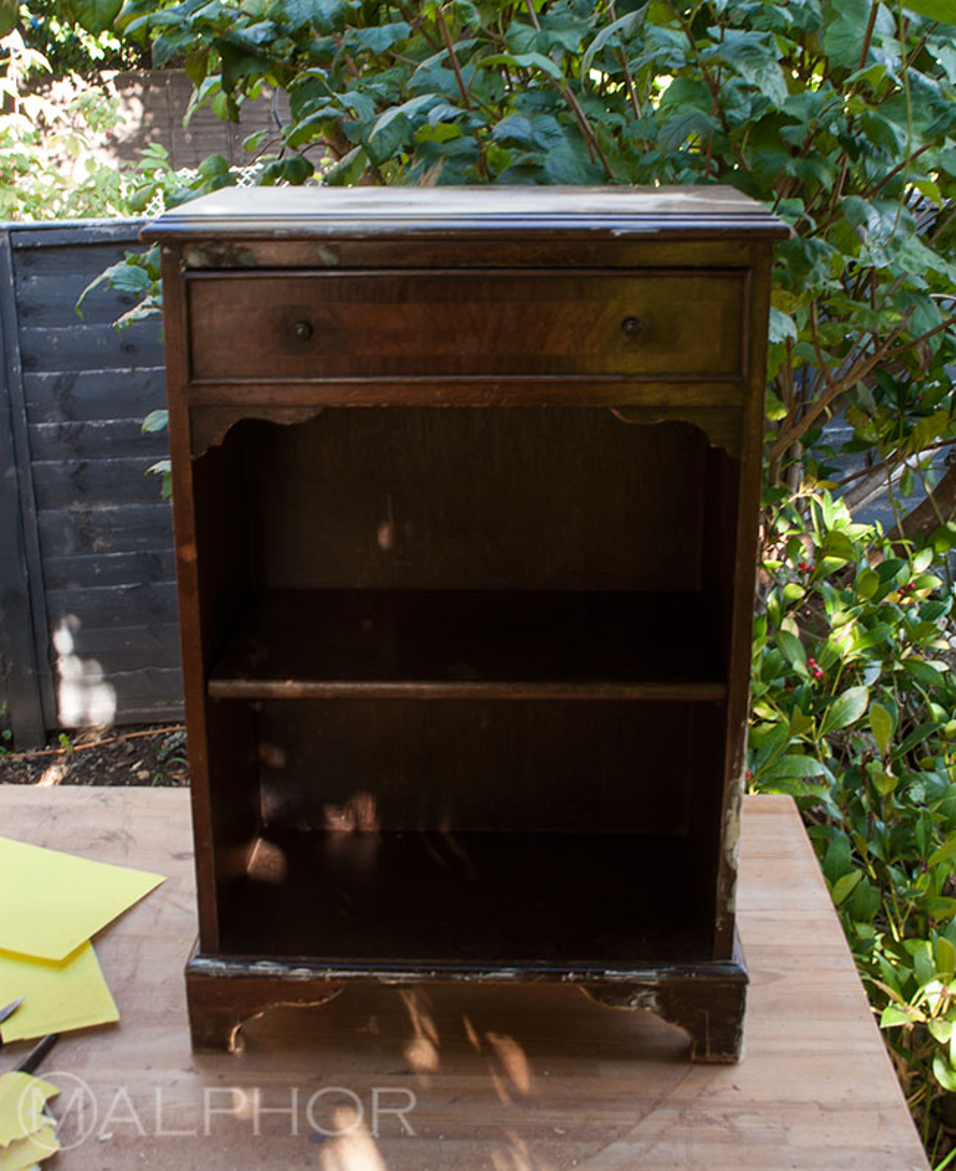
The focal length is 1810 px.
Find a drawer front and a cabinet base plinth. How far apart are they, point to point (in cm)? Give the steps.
Drawer front: pixel (465, 327), depth ≈ 144.4 cm
Cabinet base plinth: pixel (318, 984), depth ≈ 158.7 cm
Gap in the image plane ≈ 57.2 cm
Depth gap = 158.7 - 144.4 = 14.3 cm
Straight-line distance = √(gap in the image plane² + depth gap²) = √(57.2² + 14.3²) = 59.0 cm
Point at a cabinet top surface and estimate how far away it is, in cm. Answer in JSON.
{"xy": [465, 212], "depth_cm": 146.0}
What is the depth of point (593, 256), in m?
1.427
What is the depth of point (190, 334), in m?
1.456
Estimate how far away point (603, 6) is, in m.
1.845
